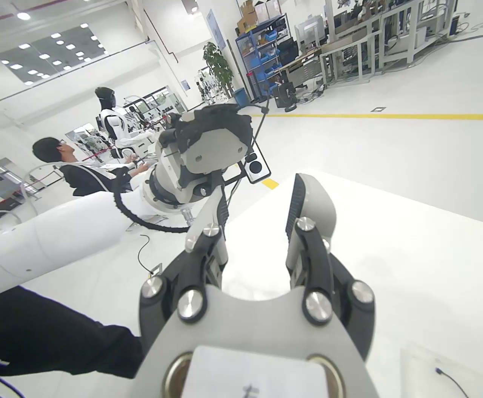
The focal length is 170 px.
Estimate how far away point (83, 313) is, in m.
1.41
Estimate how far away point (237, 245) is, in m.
0.45
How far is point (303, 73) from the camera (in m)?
3.56
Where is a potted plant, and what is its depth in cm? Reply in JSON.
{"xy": [219, 66], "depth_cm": 455.5}
